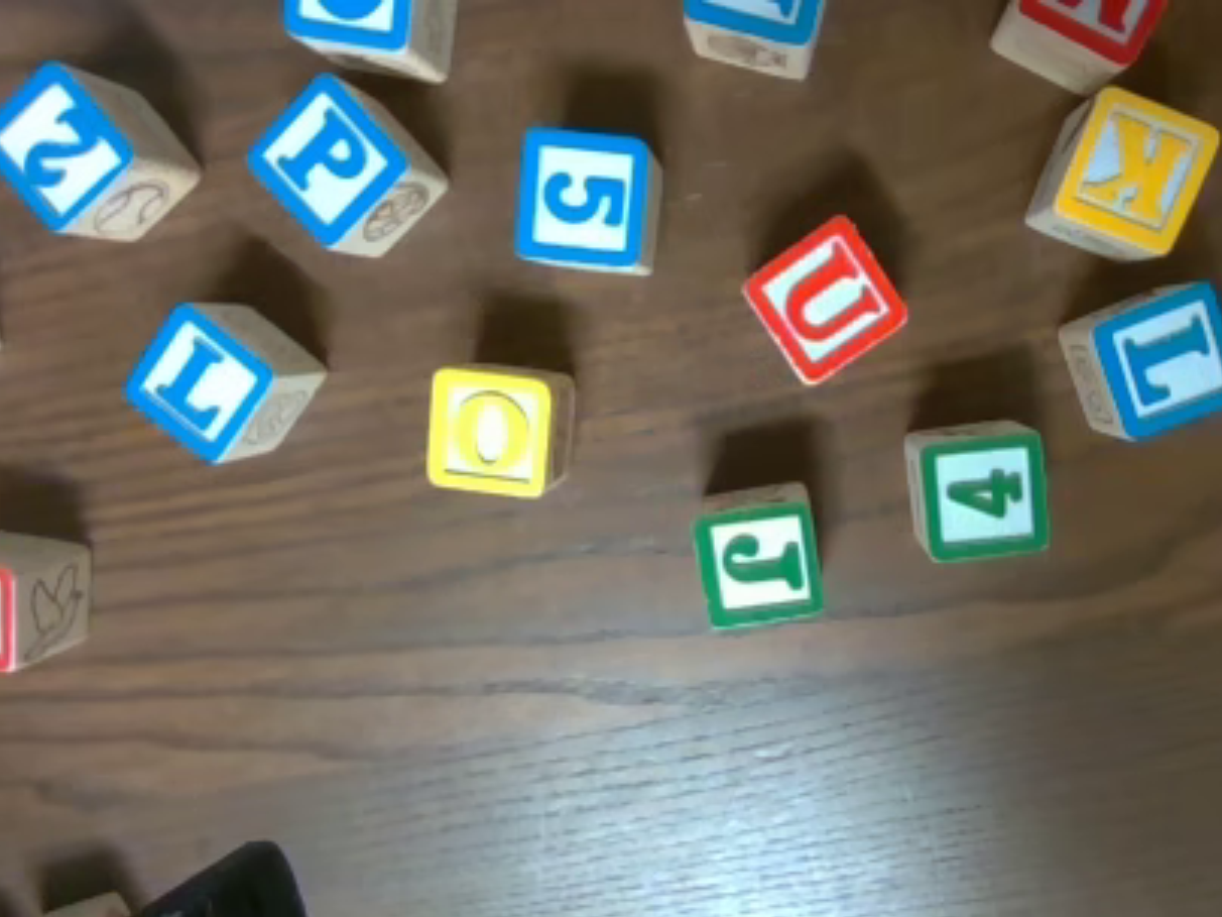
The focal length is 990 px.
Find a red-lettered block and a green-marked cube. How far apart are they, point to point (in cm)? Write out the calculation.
Red-lettered block: at (827, 304), depth ≈ 23.7 cm
Green-marked cube: at (754, 525), depth ≈ 24.8 cm
Difference in the image plane ≈ 5.6 cm
Depth difference = 24.8 - 23.7 = 1.1 cm
Straight-line distance = √(difference in the image plane² + depth difference²) = √(5.6² + 1.1²) = 5.7 cm
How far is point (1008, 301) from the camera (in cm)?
26.4
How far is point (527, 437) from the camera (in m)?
0.25
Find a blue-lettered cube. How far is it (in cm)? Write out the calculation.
Pixel: (343, 164)
Edge pixels: (297, 219), (394, 123)
Size in the image = √((394 - 297)² + (219 - 123)²) = 136 px
Real size ≈ 3.3 cm
Depth = focal length × real size / size in the image = 990 × 3.3 / 136 = 24.0 cm
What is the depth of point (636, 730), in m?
0.29
